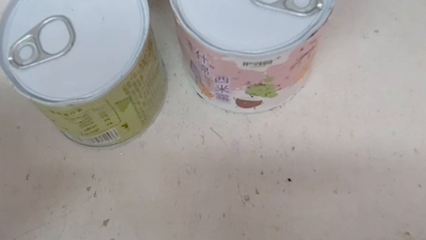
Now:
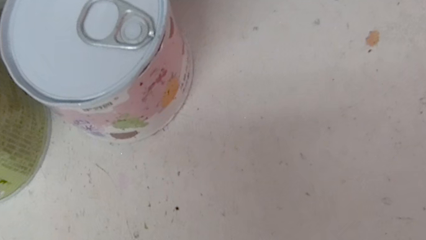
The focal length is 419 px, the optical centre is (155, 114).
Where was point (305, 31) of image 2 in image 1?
[424, 41]
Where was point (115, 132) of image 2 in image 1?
[242, 98]
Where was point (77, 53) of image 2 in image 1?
[244, 11]
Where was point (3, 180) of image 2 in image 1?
[126, 125]
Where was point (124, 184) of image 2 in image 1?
[237, 150]
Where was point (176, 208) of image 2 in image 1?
[288, 179]
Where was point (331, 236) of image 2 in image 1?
out of view
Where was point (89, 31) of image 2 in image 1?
out of view
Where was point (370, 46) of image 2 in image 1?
out of view
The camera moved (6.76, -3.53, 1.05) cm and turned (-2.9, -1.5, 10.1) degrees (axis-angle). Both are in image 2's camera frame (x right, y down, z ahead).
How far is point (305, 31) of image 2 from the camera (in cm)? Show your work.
Match in image 1: (424, 41)
Lens distortion: small, but non-square pixels can throw off triangulation
Estimated depth ≈ 21.1 cm
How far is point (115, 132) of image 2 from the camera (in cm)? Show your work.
Match in image 1: (242, 98)
Lens distortion: small
Without the rotation = (242, 98) rotated by (2.9, 1.5, -10.1) degrees = (248, 61)
Shift in x = 248 - 115 = 133 px
Pixels from centre = 248 - 155 = 93 px
Depth = (focal length · move right - pixels from centre · move ahead) / shift = (419 · 6.76 - 93 · 1.05) / 133 = (2832.44 - 97.65) / 133 = 2734.79 / 133 = 20.6 cm
